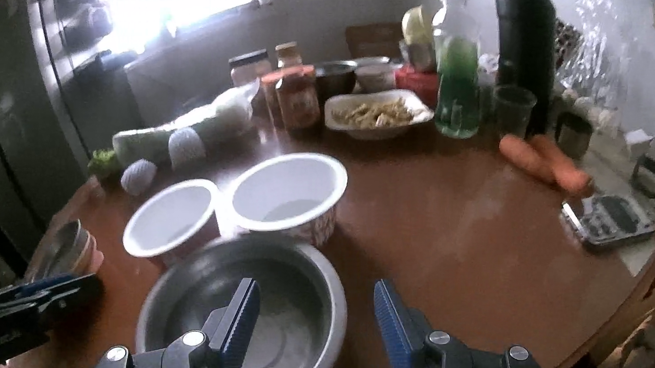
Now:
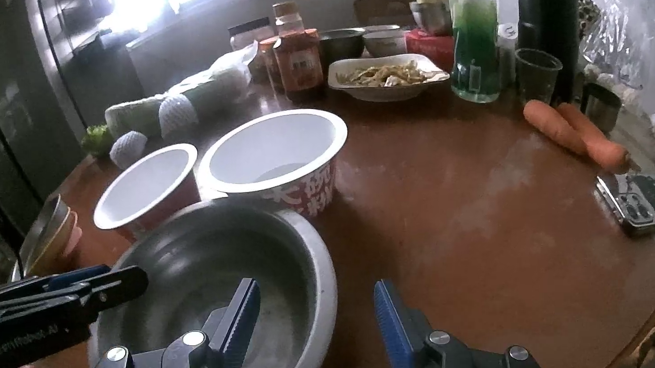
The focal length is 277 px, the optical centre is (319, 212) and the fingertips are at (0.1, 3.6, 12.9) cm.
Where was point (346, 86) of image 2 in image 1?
[341, 126]
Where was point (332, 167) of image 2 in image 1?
[334, 206]
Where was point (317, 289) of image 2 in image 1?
[332, 302]
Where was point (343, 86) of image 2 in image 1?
[339, 126]
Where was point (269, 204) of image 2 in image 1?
[287, 238]
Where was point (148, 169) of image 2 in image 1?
[171, 203]
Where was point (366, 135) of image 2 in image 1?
[360, 171]
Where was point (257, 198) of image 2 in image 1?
[276, 234]
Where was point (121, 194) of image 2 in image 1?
[147, 224]
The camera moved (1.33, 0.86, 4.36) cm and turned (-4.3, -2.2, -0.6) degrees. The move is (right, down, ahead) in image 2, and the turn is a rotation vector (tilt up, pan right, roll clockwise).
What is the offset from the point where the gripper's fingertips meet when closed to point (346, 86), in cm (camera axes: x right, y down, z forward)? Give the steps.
Same point in image 1: (341, 126)
Lens distortion: too large to triangulate
Estimated depth ≈ 30.8 cm
Right of the camera ≈ 3.2 cm
Down from the camera ≈ -15.3 cm
Offset = (right, down, depth) − fingertips = (3.2, -15.3, 30.8) − (0.1, 3.6, 12.9) = (3.1, -18.9, 17.9) cm
Between the fingers? no
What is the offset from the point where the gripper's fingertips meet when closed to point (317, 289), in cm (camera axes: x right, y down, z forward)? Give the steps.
Same point in image 1: (332, 302)
Lens distortion: small
Corrected for the turn = (332, 302) rotated by (4.3, 2.2, 0.6) degrees = (341, 280)
Disparity in x = 341 − 317 = 24 px
Pixels from centre = 341 − 319 = 22 px
Depth = (focal length × move right − pixels from centre × move ahead) ÷ disparity = (277 × 1.33 − 22 × 4.36) ÷ 24 = (368.41 − 95.92) ÷ 24 = 272.49 ÷ 24 = 11.4 cm
Right of the camera = (x − centre x) × depth ÷ focal length = (317 − 319) × 11.4 ÷ 277 = -0.1 cm
Down from the camera = (y − centre y) × depth ÷ focal length = (289 − 212) × 11.4 ÷ 277 = 3.2 cm
Offset = (right, down, depth) − fingertips = (-0.1, 3.2, 11.4) − (0.1, 3.6, 12.9) = (-0.2, -0.4, -1.5) cm
Between the fingers? yes
